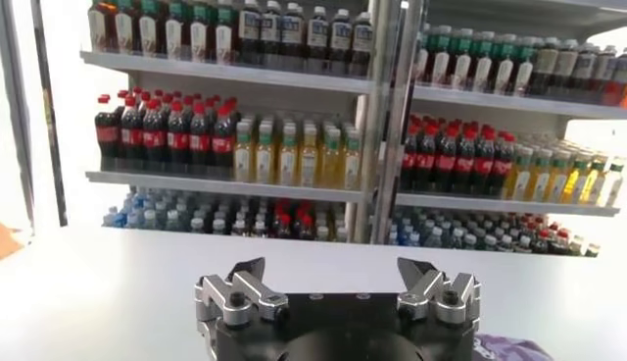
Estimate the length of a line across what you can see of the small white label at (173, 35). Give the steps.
Real size: about 11.0 cm
Edges: (173, 20), (173, 59)
Size in the image = 59 - 20 = 39 px
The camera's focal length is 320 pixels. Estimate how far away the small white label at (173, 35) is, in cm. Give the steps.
Depth = focal length * real size / size in the image = 320 * 11.0 / 39 = 90.3 cm
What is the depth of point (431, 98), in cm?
104.0
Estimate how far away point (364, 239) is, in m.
1.063
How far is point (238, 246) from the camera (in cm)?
52.0
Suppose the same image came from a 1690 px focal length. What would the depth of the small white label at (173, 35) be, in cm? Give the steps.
Depth = focal length * real size / size in the image = 1690 * 11.0 / 39 = 476.7 cm
